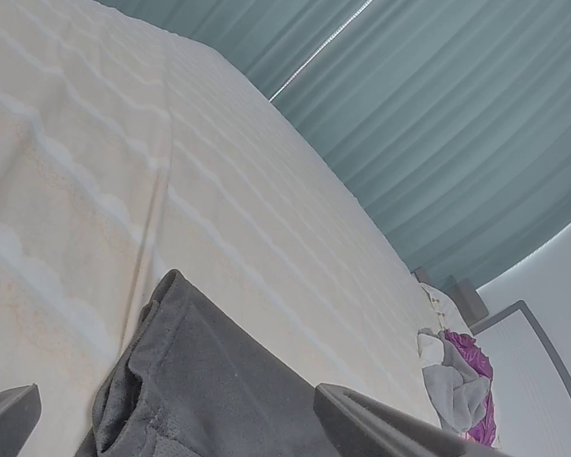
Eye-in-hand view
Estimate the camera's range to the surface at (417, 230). Roughly 180.2 centimeters from the viewpoint.
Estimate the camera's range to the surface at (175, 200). Roughly 23.5 centimeters from the viewpoint.
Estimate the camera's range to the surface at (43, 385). Roughly 8.1 centimeters from the viewpoint.
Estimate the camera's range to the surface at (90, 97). Roughly 22.3 centimeters from the viewpoint.
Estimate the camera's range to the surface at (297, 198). Roughly 53.9 centimeters from the viewpoint.
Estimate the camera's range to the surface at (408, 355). Roughly 57.8 centimeters from the viewpoint.
